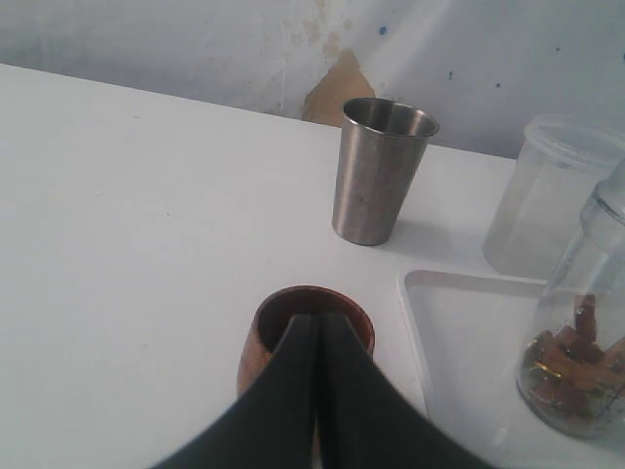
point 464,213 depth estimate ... 57.0 cm
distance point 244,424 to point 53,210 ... 43.9 cm
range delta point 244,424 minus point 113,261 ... -32.9 cm
